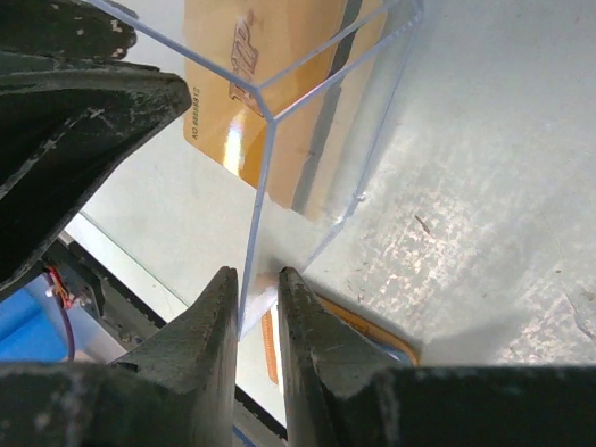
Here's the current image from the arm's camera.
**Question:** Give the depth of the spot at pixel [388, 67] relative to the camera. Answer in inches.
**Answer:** 5.4 inches

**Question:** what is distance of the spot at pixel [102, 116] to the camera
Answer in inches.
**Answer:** 4.8 inches

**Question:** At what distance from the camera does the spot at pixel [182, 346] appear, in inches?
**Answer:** 3.3 inches

